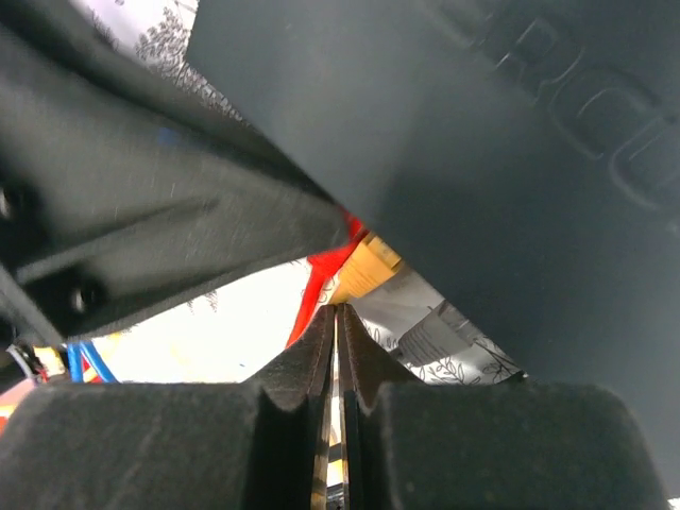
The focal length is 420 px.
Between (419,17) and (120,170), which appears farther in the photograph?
(120,170)

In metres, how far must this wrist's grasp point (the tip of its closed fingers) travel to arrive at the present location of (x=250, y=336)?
0.067

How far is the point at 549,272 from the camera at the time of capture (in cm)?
8.4

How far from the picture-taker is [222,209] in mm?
104

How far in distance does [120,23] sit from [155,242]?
90 mm

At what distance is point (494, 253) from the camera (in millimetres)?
88

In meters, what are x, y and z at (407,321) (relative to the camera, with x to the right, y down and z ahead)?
(0.023, 0.021, 0.145)

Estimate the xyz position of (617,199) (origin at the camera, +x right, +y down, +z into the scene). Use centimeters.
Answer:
(4.8, -1.1, 7.2)

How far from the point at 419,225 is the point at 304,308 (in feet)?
0.238

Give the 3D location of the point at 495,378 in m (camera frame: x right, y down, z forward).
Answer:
(0.051, 0.039, 0.138)

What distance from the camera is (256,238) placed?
109mm

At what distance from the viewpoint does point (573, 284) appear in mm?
83

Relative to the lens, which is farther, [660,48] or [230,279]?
[230,279]

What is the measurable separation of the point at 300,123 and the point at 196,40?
0.033 meters

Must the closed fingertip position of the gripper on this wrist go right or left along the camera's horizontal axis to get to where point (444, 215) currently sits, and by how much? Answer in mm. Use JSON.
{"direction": "right", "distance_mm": 24}

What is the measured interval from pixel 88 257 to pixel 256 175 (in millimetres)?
49

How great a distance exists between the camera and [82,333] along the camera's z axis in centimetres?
10.7

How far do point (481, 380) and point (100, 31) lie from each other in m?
0.156

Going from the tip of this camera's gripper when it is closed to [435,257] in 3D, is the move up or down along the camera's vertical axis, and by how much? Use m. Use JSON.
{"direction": "up", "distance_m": 0.020}

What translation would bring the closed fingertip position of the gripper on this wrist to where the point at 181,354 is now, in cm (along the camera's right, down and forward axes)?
(-9.3, 3.7, 9.7)

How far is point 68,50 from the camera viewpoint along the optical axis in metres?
0.101

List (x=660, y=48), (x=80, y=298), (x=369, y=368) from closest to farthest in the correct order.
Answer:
(x=660, y=48) → (x=369, y=368) → (x=80, y=298)

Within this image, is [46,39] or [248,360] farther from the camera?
[248,360]

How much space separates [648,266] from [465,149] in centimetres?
3.9

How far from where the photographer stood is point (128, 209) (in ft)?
0.329

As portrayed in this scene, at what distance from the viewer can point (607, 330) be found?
0.277ft

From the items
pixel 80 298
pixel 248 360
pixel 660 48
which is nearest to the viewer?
pixel 660 48
